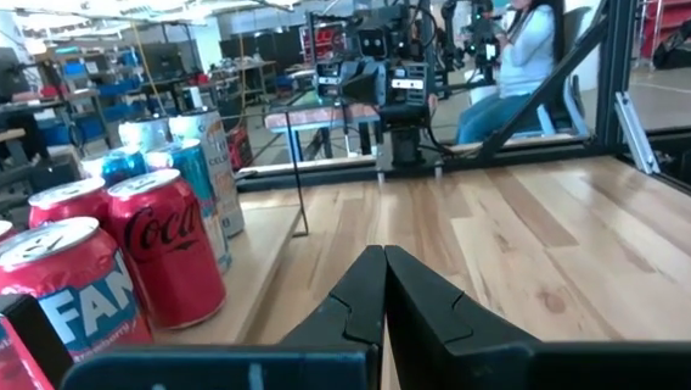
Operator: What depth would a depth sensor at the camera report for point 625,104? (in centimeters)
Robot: roughly 67.3 cm
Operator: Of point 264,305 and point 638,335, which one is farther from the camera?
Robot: point 264,305
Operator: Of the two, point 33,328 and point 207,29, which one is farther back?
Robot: point 207,29
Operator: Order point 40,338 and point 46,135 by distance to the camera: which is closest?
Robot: point 40,338
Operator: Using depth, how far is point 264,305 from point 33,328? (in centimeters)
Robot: roughly 29.5 cm
